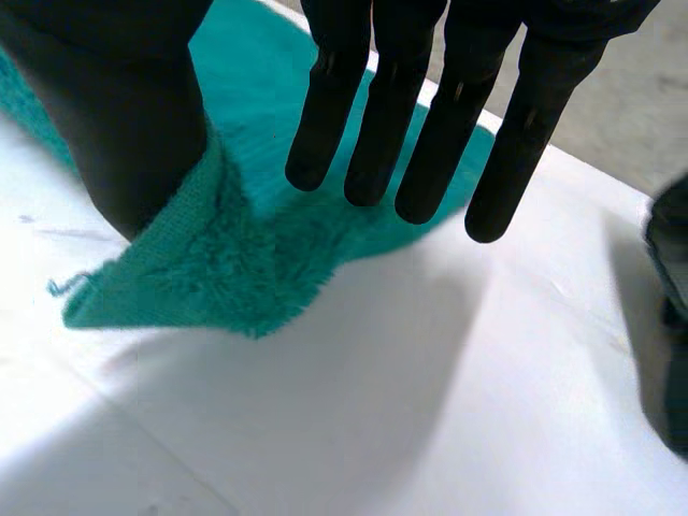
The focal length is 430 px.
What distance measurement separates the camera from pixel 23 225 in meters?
0.20
